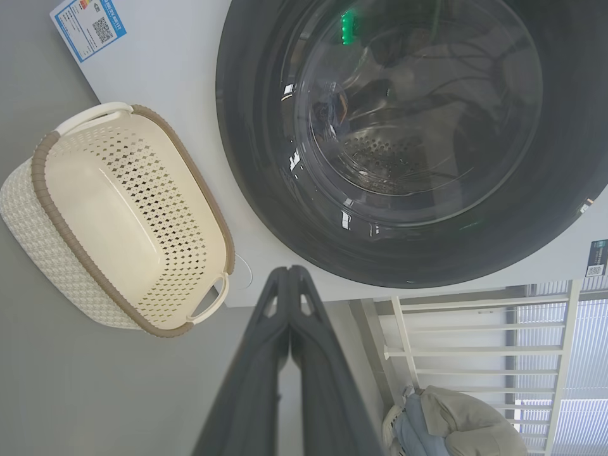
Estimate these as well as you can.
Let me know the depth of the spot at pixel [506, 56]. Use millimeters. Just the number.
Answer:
305
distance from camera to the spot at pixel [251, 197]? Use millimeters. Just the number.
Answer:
425
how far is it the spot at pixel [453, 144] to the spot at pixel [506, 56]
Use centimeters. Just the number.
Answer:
10.1
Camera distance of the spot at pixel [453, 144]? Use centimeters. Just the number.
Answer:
36.9
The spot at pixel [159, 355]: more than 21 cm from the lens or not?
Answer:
yes
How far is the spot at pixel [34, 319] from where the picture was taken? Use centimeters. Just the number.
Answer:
33.9
